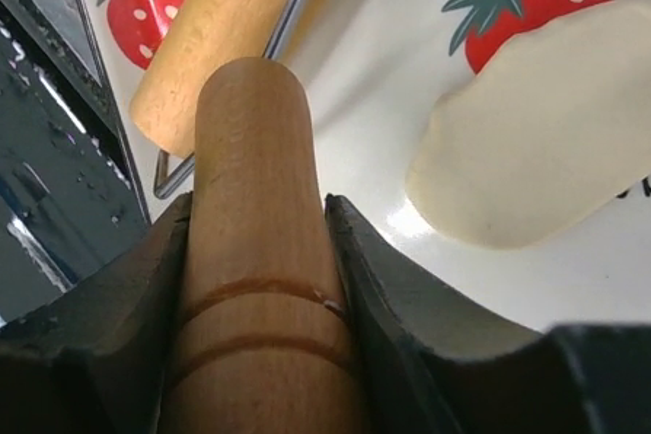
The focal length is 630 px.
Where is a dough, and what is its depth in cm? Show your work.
Position in the image: (592, 101)
Endpoints: (508, 42), (609, 200)
Size in the image = √((609 − 508)² + (200 − 42)²) = 188 px
Actual size ≈ 6.2 cm
Distance = focal length × actual size / size in the image = 630 × 6.2 / 188 = 20.8 cm
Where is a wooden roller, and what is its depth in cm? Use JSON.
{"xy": [261, 404], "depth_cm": 8.2}
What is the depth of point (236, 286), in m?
0.100
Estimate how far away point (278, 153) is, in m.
0.130
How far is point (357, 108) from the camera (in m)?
0.225
